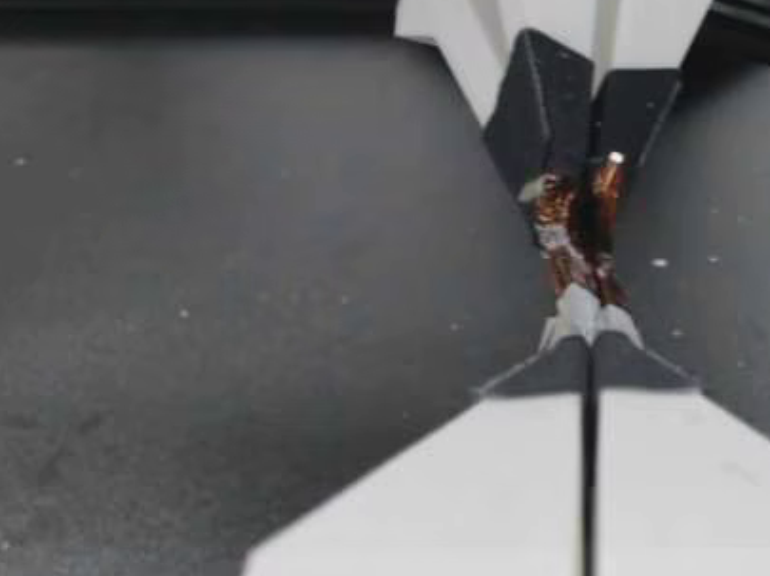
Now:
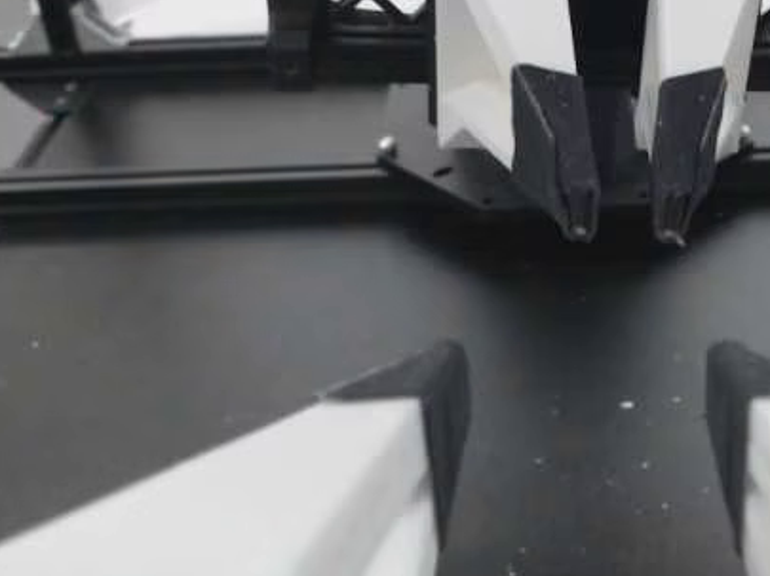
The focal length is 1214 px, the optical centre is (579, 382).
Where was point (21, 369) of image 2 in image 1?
[9, 191]
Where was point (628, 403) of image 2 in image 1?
[661, 262]
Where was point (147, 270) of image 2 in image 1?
[143, 81]
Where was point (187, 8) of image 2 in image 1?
out of view
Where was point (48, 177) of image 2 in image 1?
out of view
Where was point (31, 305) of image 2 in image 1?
[18, 116]
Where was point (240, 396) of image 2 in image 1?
[244, 233]
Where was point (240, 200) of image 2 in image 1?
[244, 2]
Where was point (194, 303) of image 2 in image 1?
[195, 122]
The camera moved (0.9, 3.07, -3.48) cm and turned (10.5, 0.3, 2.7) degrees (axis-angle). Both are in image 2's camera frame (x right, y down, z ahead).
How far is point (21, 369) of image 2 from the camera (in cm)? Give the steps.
In image 1: (9, 191)
Lens distortion: small
Without the rotation = (9, 191) rotated by (-10.5, -0.3, -2.7) degrees = (4, 442)
Parallax in y = 442 - 369 = 73 px
Pixels from centre = 442 - 382 = 60 px
Depth = (focal length * move down - pixels from centre * move ahead) / parallax = (1214 * 3.07 - 60 * (-3.48)) / 73 = (3726.98 - (-208.8)) / 73 = 3935.78 / 73 = 53.9 cm
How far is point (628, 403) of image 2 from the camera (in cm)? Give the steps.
In image 1: (661, 262)
Lens distortion: small
Without the rotation = (661, 262) rotated by (-10.5, -0.3, -2.7) degrees = (654, 481)
Parallax in y = 481 - 403 = 78 px
Pixels from centre = 481 - 382 = 99 px
Depth = (focal length * move down - pixels from centre * move ahead) / parallax = (1214 * 3.07 - 99 * (-3.48)) / 78 = (3726.98 - (-344.52)) / 78 = 4071.5 / 78 = 52.2 cm
